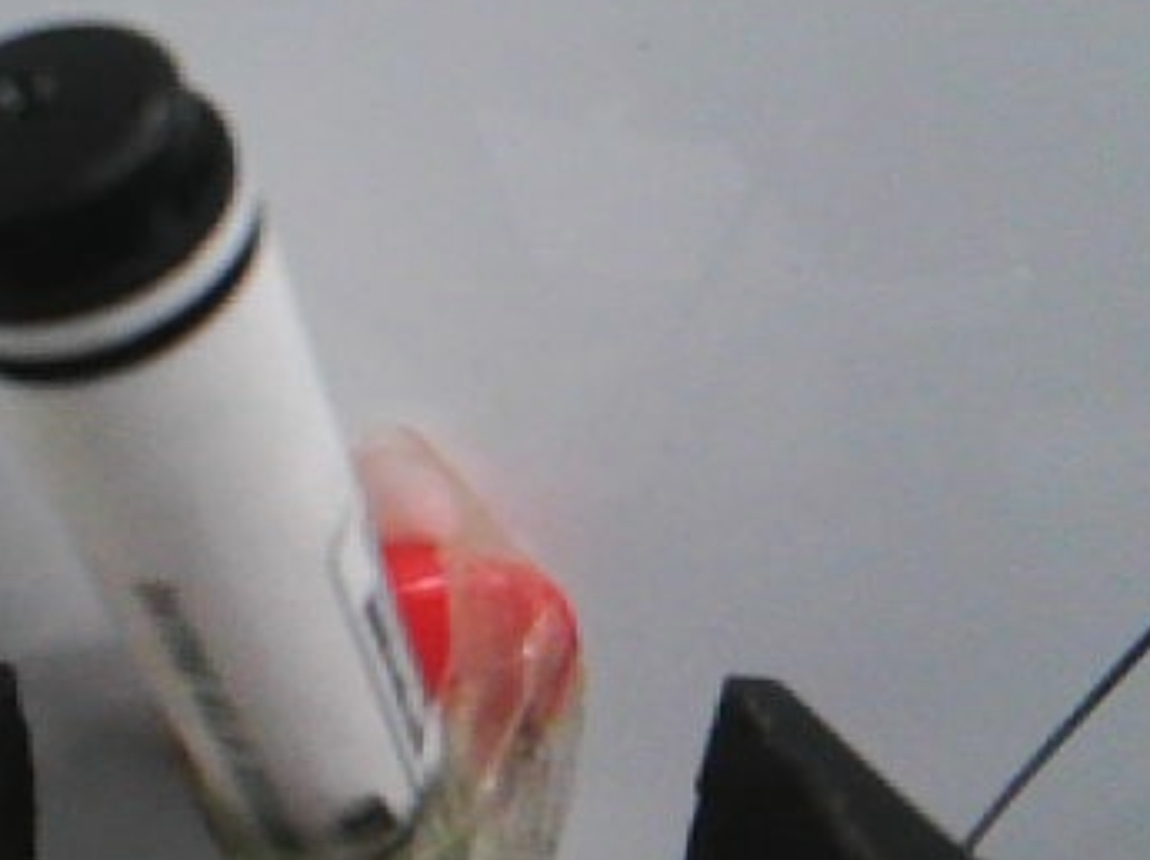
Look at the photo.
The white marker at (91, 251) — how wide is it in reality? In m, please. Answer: Probably around 0.014 m.
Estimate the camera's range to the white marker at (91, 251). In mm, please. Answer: 67 mm, roughly.
